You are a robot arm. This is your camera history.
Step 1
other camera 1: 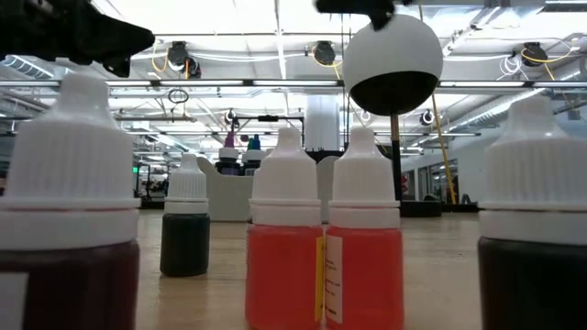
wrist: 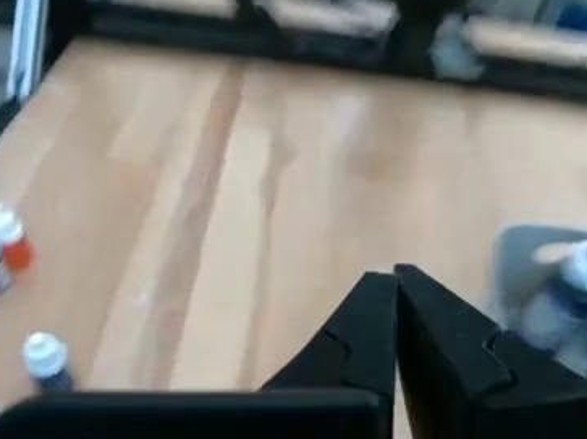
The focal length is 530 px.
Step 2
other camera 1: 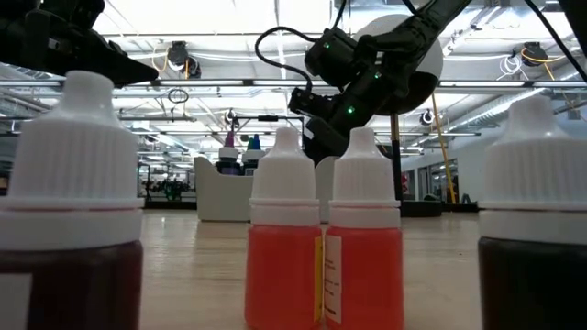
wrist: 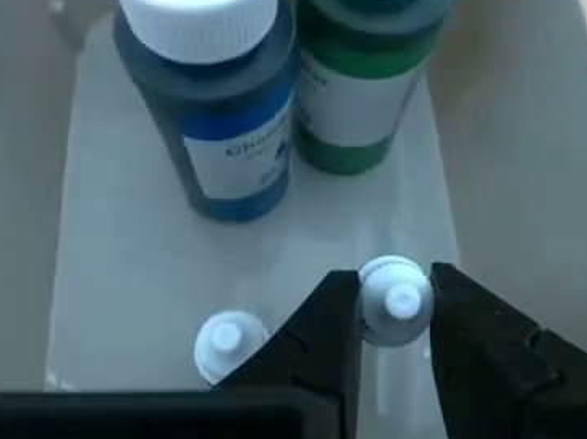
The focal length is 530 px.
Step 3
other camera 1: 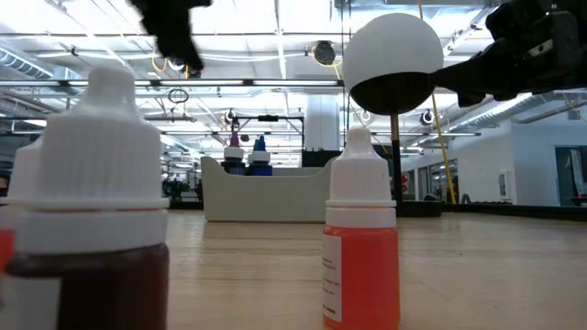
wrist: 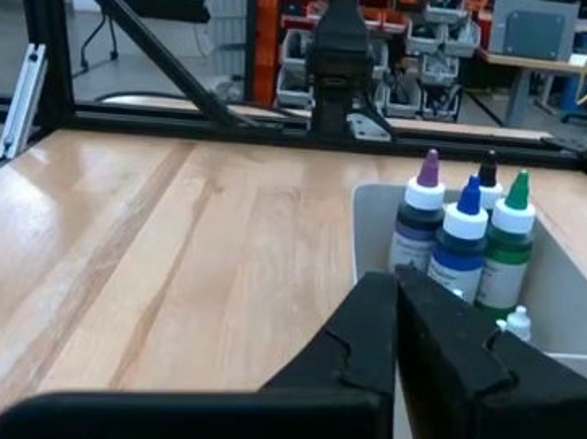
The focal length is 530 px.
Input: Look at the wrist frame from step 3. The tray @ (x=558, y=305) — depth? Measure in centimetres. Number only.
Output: 32.7
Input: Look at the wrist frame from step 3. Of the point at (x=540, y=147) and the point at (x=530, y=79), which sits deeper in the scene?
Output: point at (x=530, y=79)
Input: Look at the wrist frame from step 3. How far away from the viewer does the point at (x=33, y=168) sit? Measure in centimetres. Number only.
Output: 59.1
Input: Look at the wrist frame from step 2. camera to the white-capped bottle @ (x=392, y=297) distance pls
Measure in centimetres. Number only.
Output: 9.5
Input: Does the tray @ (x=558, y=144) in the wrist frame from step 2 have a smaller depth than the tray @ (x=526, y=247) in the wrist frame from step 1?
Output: Yes.
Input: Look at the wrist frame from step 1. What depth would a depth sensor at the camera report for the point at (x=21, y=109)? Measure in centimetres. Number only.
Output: 47.2
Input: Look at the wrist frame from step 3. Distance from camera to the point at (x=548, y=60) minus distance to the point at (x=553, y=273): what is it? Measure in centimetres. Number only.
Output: 173.2
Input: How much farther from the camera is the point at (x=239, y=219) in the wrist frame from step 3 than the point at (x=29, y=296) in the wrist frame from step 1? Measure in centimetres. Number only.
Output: 16.8
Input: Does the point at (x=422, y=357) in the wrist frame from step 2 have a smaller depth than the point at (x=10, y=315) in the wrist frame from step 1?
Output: Yes.
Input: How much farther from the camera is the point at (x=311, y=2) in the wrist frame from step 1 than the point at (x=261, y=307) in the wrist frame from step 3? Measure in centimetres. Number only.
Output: 25.0
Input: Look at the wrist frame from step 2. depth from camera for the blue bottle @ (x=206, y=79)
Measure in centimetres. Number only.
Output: 9.4
